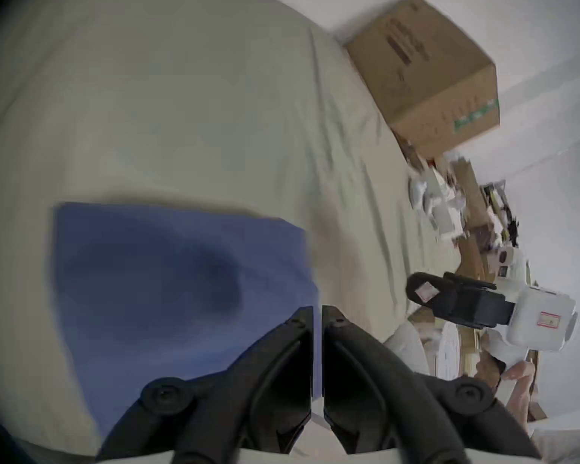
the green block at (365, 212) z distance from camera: Not in this picture
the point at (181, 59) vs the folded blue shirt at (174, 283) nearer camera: The folded blue shirt at (174, 283)
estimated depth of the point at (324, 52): 54 cm
